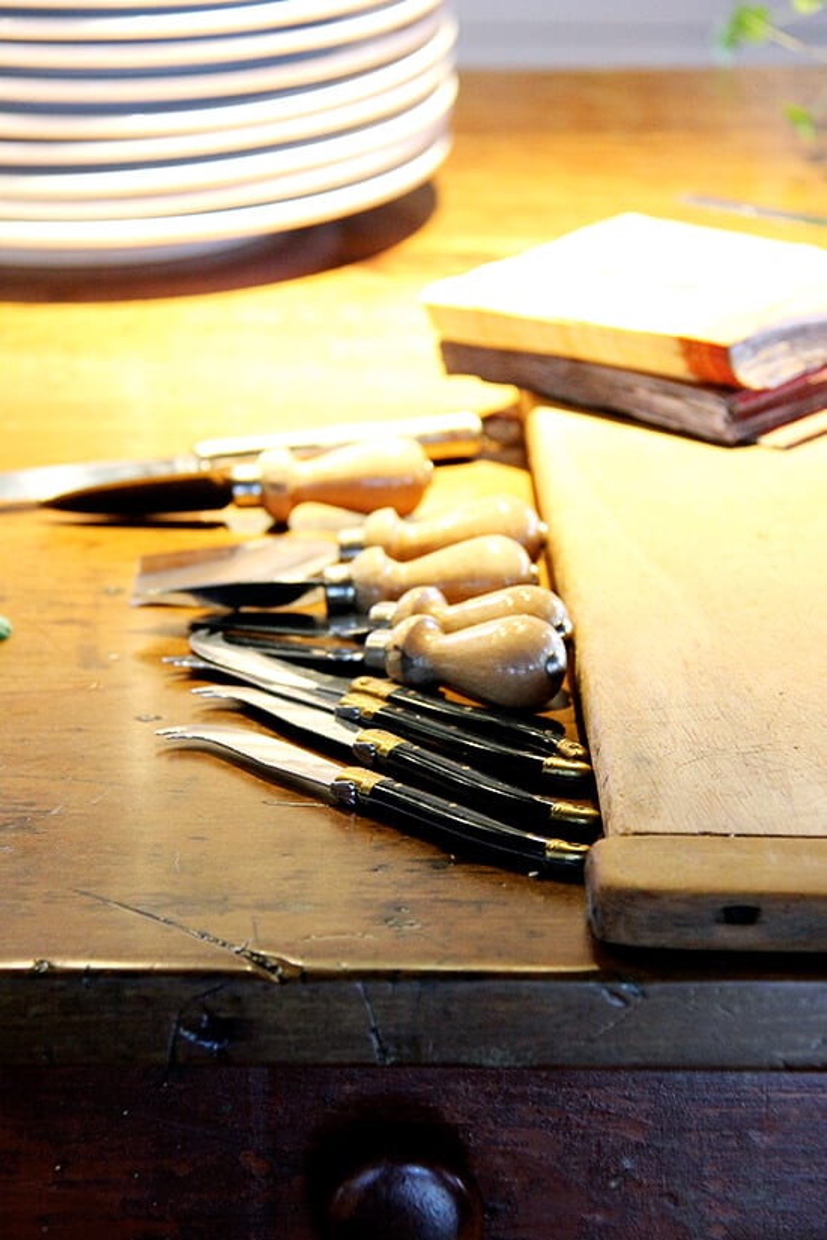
Is the wide flat blade at (235,571) more in the foreground than pixel (209,801)?
Nope
Give me the depth of the knife at (390,800).
30.5 in
Which one is closer up, pixel (824,546) or pixel (705,768)?
Pixel (705,768)
For this image, determine the depth of the wooden handle at (450,528).
35.8 in
